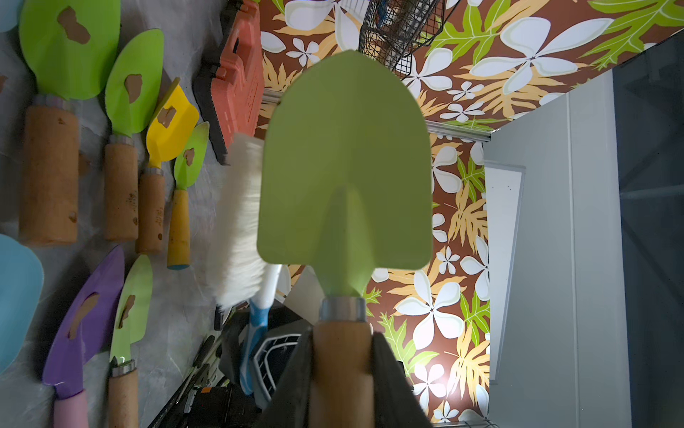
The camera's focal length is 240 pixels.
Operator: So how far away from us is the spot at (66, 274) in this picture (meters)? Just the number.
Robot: 0.187
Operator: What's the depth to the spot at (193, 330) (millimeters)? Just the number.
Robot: 461
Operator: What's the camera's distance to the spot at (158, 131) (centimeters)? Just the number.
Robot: 28.0
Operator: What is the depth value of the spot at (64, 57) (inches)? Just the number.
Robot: 6.5
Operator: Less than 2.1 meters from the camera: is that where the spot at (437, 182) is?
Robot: yes
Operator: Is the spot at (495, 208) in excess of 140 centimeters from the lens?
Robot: no
